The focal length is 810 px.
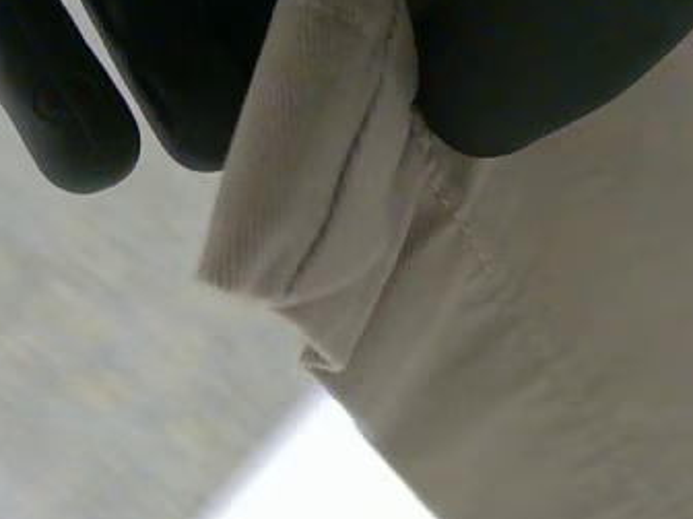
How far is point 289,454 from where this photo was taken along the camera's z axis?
2.297 feet

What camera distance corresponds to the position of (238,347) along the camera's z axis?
734 millimetres

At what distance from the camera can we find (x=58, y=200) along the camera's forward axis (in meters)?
0.681

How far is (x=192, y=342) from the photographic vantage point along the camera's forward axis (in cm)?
72.3

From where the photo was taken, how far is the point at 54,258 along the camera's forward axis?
2.247 feet

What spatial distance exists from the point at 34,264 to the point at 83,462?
0.580ft

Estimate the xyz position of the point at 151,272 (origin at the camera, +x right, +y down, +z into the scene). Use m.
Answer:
(-0.172, 0.011, 0.708)

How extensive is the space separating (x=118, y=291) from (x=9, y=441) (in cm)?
15.5

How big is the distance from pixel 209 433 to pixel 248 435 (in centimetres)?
3.5

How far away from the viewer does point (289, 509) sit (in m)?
0.624

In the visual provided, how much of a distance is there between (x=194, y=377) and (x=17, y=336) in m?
0.156

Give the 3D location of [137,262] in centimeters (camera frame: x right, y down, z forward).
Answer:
(-18.4, 0.2, 70.4)

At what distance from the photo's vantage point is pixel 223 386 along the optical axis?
0.733m

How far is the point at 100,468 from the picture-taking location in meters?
0.711

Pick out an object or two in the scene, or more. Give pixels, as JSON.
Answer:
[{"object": "shorts", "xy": [339, 151]}]
